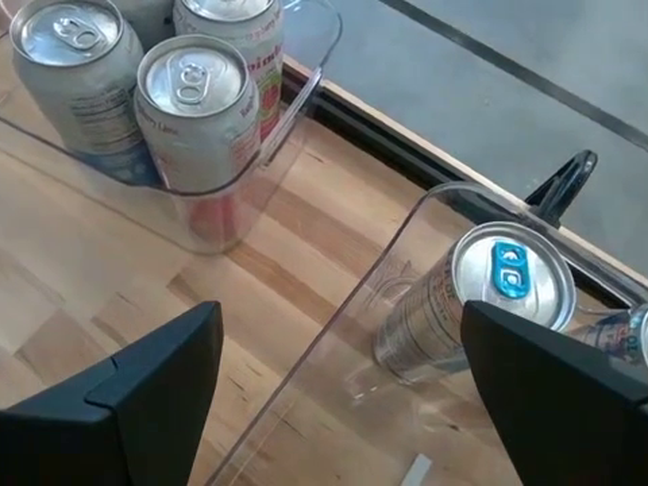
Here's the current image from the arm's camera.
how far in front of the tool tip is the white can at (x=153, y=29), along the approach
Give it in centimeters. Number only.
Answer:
19.3
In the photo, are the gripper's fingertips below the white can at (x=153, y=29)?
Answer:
yes
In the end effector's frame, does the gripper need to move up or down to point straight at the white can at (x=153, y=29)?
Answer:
up
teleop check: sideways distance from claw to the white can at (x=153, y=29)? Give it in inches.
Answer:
left: 4.1
